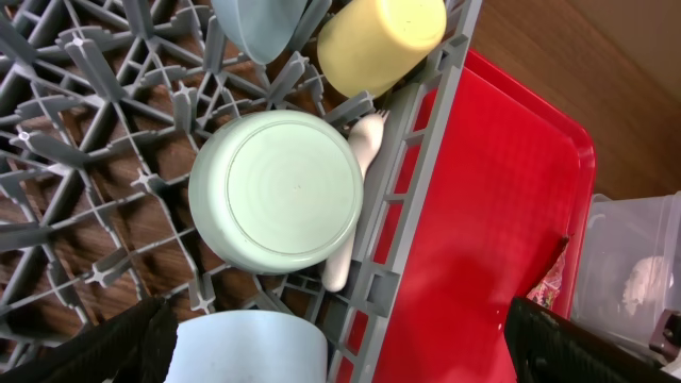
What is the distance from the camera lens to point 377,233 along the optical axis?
0.880ft

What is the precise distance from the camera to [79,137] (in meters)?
0.242

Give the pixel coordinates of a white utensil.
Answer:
(356, 160)

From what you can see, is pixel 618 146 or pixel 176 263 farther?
pixel 618 146

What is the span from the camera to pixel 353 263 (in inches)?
10.70

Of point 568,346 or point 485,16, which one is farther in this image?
point 485,16

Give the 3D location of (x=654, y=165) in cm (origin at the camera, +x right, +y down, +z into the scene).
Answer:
(50.1, -4.4, 54.5)

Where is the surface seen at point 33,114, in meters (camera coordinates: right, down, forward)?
(-0.200, -0.051, 0.222)

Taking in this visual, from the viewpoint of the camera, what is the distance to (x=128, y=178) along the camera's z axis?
0.257 m

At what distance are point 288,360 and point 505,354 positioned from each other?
31.2 centimetres

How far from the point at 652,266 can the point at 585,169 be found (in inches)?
5.65

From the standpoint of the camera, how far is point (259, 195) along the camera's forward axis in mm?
200

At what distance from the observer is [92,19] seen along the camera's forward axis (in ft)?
0.803

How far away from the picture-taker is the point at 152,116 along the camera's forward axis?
255mm

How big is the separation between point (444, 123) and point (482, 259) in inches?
8.00

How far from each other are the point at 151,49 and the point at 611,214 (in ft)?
1.783

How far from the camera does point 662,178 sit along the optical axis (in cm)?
55.2

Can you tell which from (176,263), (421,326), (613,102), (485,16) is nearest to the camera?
(176,263)
